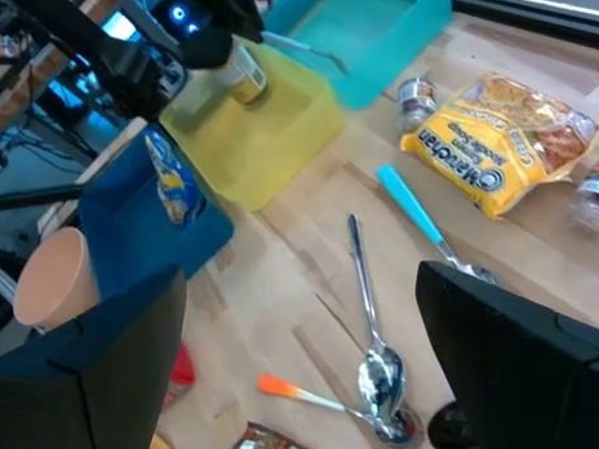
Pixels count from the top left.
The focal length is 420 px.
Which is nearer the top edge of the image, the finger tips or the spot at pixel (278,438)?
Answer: The finger tips.
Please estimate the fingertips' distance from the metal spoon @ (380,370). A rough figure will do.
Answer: Around 28 centimetres.
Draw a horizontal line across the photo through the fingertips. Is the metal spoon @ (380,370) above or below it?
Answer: Below.
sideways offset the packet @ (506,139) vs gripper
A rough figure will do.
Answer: Right: 19 centimetres.
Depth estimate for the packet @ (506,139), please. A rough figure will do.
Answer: Around 36 centimetres.
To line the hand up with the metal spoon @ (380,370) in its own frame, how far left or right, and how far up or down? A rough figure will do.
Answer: Right: 8 centimetres / down: 19 centimetres.
